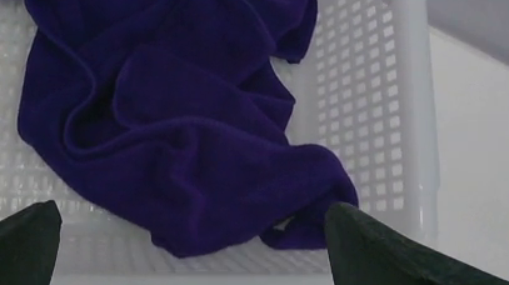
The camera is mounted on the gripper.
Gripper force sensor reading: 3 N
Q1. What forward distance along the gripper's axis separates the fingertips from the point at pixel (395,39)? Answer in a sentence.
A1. The remaining forward travel before the fingers are even with the point at pixel (395,39) is 16.8 cm.

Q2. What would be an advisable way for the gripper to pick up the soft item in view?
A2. Pinch a raised fold and lift.

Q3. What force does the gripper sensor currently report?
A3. 3 N

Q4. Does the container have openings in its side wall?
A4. Yes, it does.

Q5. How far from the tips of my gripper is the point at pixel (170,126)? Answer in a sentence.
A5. The point at pixel (170,126) is located 16.4 cm from the end effector's fingertips.

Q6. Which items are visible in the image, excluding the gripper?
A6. A purple cloth and a white basket.

